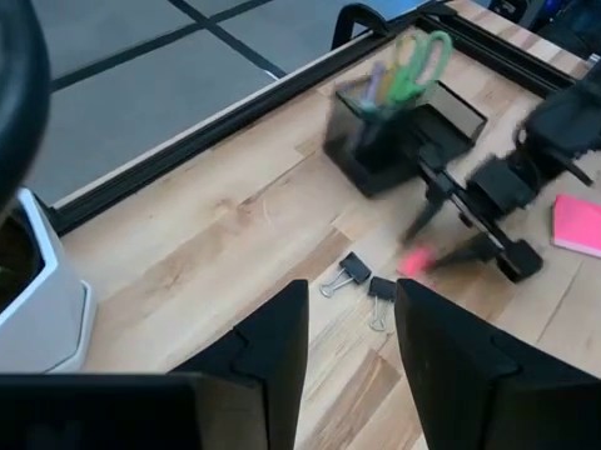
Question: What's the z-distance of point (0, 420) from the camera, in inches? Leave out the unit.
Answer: 1.4

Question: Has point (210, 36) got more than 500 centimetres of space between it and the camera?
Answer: No.

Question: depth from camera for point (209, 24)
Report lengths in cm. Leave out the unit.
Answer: 217.7

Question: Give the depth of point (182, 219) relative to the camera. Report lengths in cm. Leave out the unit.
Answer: 47.1

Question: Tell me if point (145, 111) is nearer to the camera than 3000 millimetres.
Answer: Yes.

